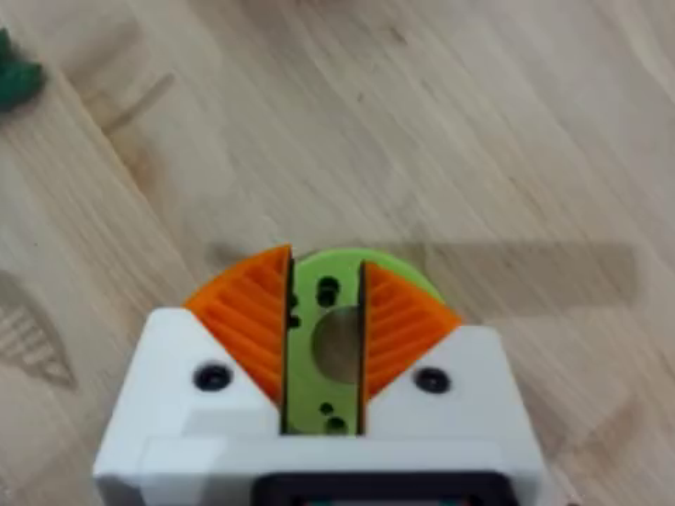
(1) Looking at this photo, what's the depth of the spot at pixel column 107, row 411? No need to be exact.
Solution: 244 mm
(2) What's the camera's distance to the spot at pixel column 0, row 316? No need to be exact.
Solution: 249 mm
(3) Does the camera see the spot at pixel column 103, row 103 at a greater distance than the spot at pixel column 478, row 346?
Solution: yes
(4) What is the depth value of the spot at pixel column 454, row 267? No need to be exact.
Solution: 247 mm
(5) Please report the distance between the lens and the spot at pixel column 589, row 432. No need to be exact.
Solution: 239 mm
